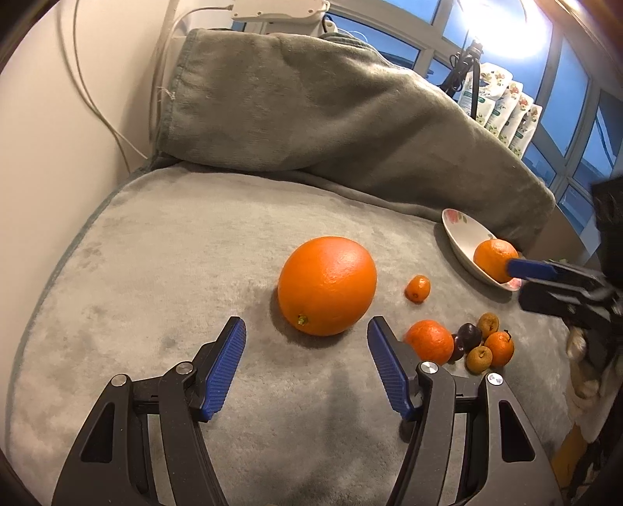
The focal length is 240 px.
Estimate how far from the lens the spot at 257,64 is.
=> Maybe 8.2 inches.
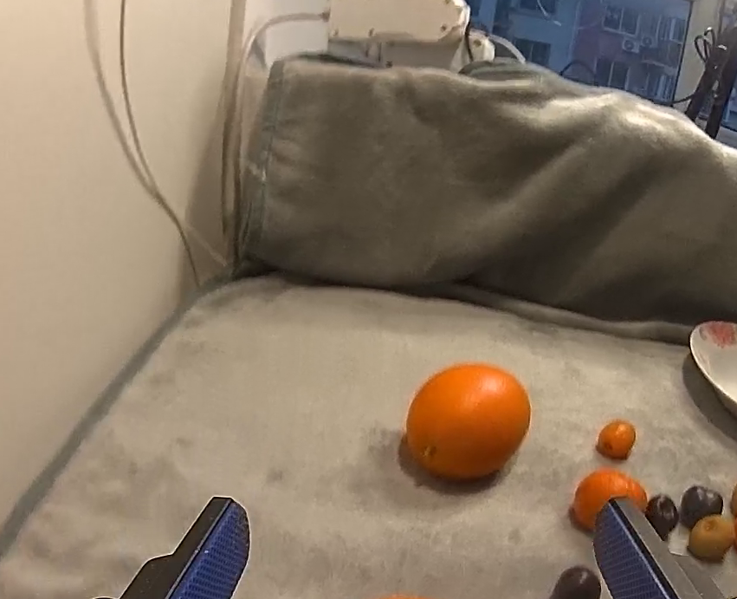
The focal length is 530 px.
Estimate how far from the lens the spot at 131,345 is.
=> Maybe 14.4 inches.
